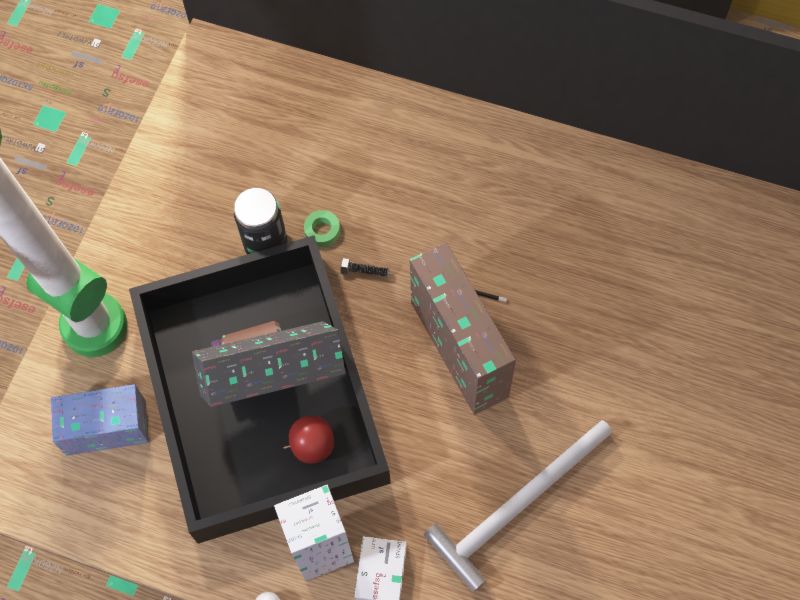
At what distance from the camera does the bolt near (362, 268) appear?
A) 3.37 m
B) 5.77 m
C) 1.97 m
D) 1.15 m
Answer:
C
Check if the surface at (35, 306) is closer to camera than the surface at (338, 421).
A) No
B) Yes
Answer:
A
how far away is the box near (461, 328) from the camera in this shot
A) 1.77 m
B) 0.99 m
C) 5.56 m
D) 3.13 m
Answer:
A
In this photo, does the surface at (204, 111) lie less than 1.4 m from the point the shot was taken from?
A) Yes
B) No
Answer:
B
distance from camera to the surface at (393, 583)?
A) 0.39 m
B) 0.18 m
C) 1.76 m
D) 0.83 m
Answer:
C
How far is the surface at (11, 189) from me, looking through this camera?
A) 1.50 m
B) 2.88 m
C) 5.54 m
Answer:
A
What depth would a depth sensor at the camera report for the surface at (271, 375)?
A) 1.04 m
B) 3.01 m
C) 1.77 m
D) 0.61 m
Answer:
C
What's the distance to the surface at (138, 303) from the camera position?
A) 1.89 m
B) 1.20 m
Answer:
A
